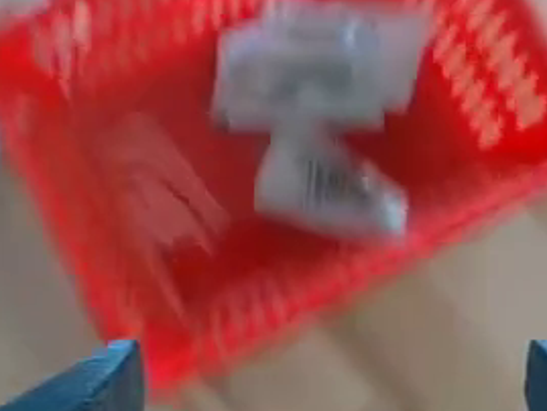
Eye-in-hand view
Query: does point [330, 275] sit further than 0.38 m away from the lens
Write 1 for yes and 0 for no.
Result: 0
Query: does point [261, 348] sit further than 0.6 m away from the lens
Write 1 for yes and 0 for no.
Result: 0
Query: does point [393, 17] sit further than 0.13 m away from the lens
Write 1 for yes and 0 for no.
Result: 1
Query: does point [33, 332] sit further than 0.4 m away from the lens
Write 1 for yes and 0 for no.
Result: 0
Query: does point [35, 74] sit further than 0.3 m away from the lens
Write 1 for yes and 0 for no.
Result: 0
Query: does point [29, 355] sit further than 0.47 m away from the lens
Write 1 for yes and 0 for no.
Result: 0
